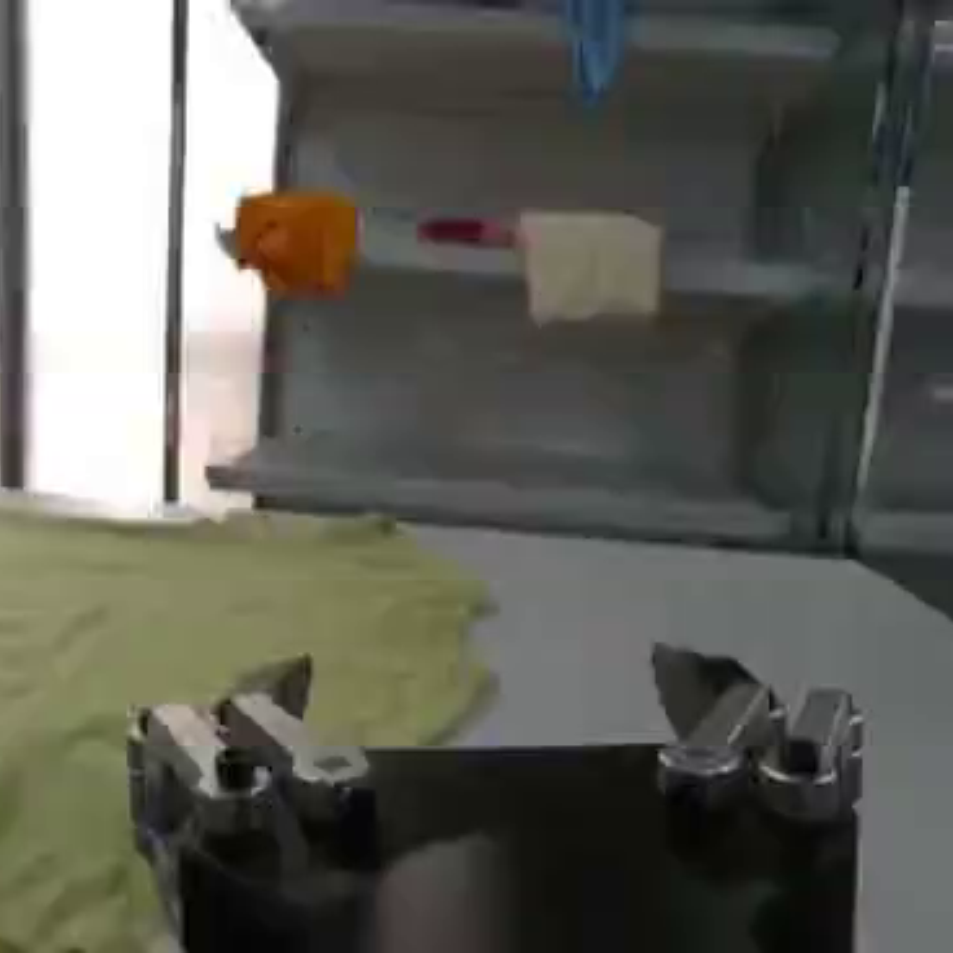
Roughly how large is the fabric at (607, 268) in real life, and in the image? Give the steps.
Real size: about 19.5 cm
Edge pixels: (526, 268), (659, 268)
Apparent size = 659 - 526 = 133 px
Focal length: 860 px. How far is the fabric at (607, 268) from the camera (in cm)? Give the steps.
Depth = focal length * real size / apparent size = 860 * 19.5 / 133 = 126.1 cm
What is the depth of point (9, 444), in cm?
194.3
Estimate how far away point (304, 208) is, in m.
1.239
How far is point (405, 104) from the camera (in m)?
1.584
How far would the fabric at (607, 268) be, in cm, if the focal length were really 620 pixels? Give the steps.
Depth = focal length * real size / apparent size = 620 * 19.5 / 133 = 90.9 cm
